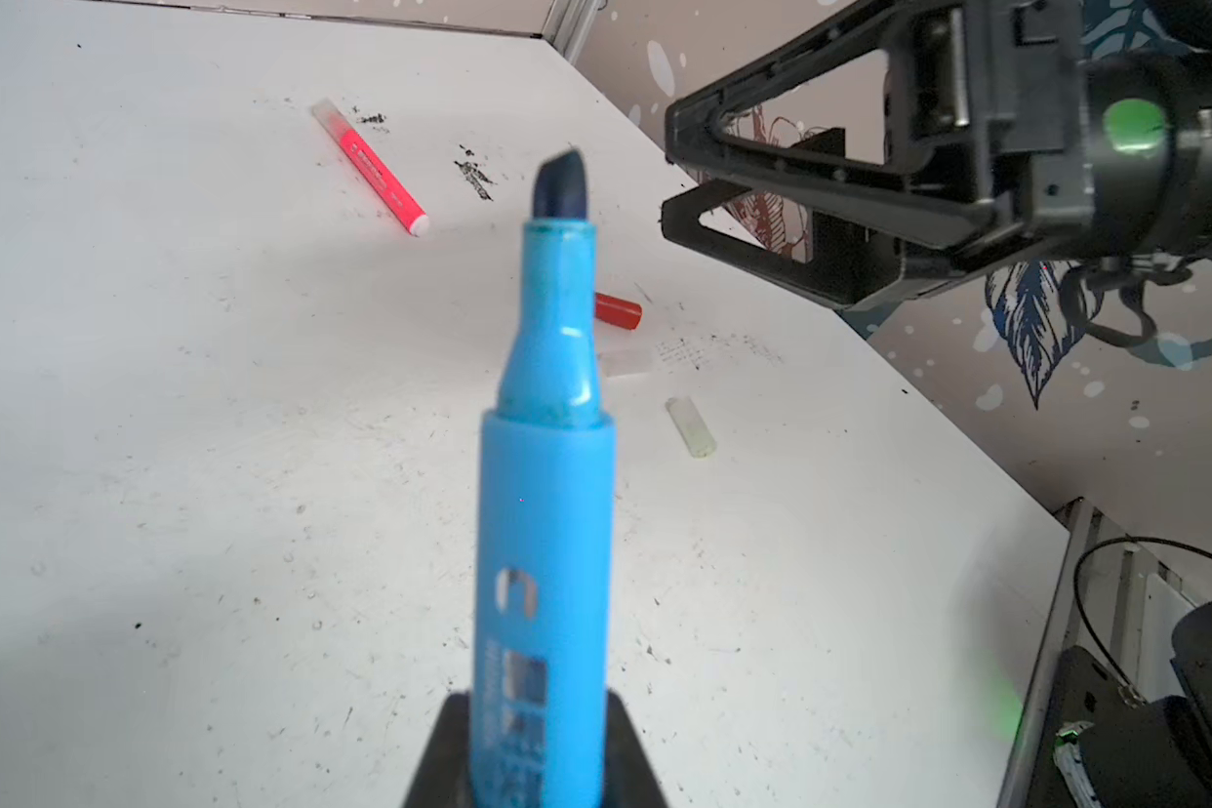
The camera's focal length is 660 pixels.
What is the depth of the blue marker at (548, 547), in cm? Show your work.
Physical size ≈ 1.3 cm
Edges: (478, 545), (609, 550)
Size in pixels = √((609 − 478)² + (550 − 545)²) = 131 px
Distance = focal length × physical size / size in pixels = 660 × 1.3 / 131 = 6.5 cm
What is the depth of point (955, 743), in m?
0.352
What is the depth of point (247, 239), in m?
0.380
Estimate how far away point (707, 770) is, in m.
0.286
